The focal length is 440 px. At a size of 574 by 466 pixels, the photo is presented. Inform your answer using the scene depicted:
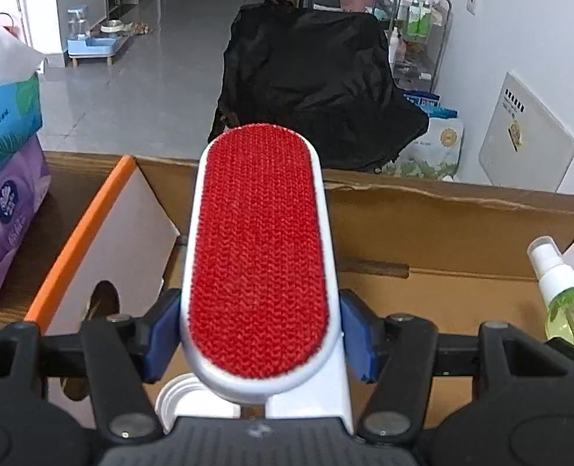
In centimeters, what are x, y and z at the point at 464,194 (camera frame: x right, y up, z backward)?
(14.8, 3.0, -34.1)

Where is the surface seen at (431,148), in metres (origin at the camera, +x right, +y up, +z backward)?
(0.523, 0.298, -1.494)

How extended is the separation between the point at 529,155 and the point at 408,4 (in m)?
0.840

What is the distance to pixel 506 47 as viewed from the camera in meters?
1.188

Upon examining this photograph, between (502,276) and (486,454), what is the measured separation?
286mm

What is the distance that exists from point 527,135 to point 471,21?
24.54 inches

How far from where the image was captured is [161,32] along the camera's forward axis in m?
2.811

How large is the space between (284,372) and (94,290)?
0.124 meters

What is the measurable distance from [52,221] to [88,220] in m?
0.125

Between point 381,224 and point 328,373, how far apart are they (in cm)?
16.4

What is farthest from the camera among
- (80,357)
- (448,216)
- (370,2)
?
(370,2)

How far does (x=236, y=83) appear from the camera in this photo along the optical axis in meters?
1.138

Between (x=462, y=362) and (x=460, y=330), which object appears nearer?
(x=462, y=362)

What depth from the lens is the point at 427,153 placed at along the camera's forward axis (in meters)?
1.500

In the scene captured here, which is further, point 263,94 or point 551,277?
point 263,94

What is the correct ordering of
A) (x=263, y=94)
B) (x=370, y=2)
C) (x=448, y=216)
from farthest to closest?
(x=370, y=2), (x=263, y=94), (x=448, y=216)

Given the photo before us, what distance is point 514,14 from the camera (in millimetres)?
1115

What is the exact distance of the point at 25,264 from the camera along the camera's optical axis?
26.9cm

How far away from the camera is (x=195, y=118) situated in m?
1.955

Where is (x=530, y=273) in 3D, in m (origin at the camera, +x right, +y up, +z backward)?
(0.190, -0.035, -0.303)

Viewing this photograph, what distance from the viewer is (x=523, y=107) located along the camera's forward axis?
1097mm

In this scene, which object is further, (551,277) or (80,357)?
(551,277)

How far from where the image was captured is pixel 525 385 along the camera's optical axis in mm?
69
